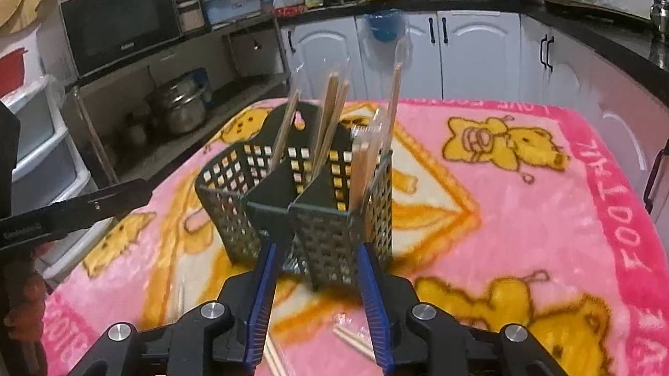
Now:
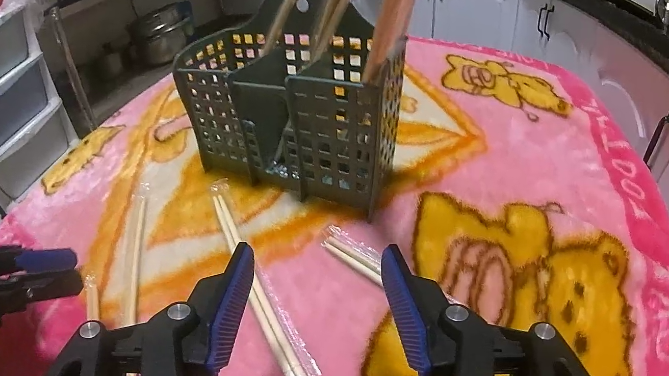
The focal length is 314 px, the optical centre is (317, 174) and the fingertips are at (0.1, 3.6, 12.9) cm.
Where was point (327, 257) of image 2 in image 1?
[335, 340]
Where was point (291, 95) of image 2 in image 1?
[294, 217]
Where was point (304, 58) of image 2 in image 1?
[306, 169]
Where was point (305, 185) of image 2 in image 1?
[315, 279]
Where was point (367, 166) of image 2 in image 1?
[361, 268]
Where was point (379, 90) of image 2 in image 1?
[364, 216]
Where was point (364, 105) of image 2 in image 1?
[353, 225]
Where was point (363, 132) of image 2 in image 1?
[355, 243]
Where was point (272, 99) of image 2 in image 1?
[279, 217]
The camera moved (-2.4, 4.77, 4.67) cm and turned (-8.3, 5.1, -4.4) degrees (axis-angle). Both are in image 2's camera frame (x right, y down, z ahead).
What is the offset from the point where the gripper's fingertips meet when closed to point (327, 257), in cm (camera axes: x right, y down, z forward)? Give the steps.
Match in image 1: (335, 340)
Lens distortion: large, but it has little effect on this depth
Corrected for the turn = (335, 340) rotated by (8.3, -5.1, 4.4) degrees = (296, 285)
Disparity in x = 296 − 327 = -31 px
Pixels from centre = 296 − 317 = -21 px
Depth = (focal length × move right − pixels from centre × move ahead) / disparity = (314 × (-2.4) − (-21) × 4.67) / (-31) = (-753.6 − (-98.07)) / (-31) = -655.53 / (-31) = 21.1 cm
Right of the camera = (x − centre x) × depth / focal length = (327 − 317) × 21.1 / 314 = 0.7 cm
Down from the camera = (y − centre y) × depth / focal length = (257 − 174) × 21.1 / 314 = 5.6 cm
Offset = (right, down, depth) − fingertips = (0.7, 5.6, 21.1) − (0.1, 3.6, 12.9) = (0.6, 2.0, 8.2) cm
If I closed now, would that point be between the fingertips? no
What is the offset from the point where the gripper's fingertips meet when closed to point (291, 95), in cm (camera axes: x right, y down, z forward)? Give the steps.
Match in image 1: (294, 217)
Lens distortion: small
Corrected for the turn = (294, 217) rotated by (8.3, -5.1, 4.4) degrees = (264, 169)
Disparity in y = 169 − 95 = 74 px
Pixels from centre = 169 − 174 = -5 px
Depth = (focal length × move down − pixels from centre × move ahead) / disparity = (314 × 4.77 − (-5) × 4.67) / 74 = (1497.78 − (-23.35)) / 74 = 1521.13 / 74 = 20.6 cm
Right of the camera = (x − centre x) × depth / focal length = (291 − 317) × 20.6 / 314 = -1.7 cm
Down from the camera = (y − centre y) × depth / focal length = (95 − 174) × 20.6 / 314 = -5.2 cm
Offset = (right, down, depth) − fingertips = (-1.7, -5.2, 20.6) − (0.1, 3.6, 12.9) = (-1.8, -8.8, 7.7) cm
If I closed now, would that point be between the fingertips? no
